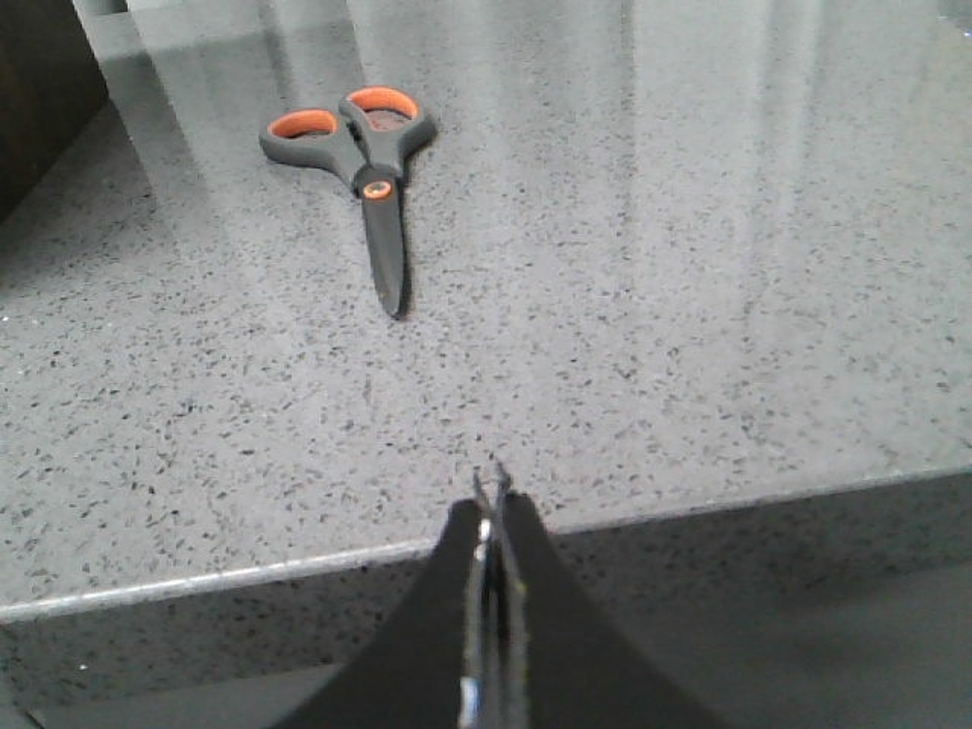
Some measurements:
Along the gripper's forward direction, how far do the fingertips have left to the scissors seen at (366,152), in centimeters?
About 23.6 centimeters, forward only.
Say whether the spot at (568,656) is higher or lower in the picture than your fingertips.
In the picture, the spot at (568,656) appears lower than the fingertips.
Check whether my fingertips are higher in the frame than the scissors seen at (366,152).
No.
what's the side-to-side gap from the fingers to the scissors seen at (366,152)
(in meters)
That's 0.052 meters to the left.
